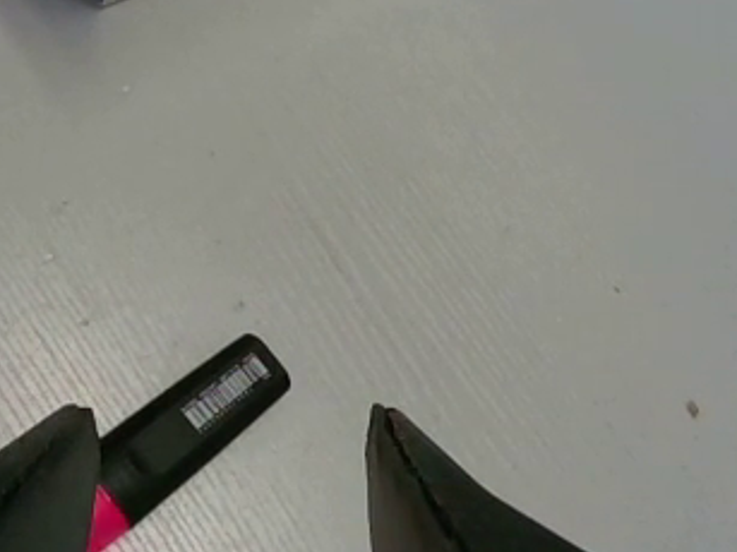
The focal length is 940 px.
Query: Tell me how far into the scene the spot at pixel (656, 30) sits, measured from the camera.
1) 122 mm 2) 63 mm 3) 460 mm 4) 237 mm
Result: 3)
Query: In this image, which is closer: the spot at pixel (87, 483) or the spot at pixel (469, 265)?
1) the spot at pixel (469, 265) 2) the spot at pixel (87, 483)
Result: 2)
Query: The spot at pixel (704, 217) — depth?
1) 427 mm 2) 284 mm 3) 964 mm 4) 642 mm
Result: 1)
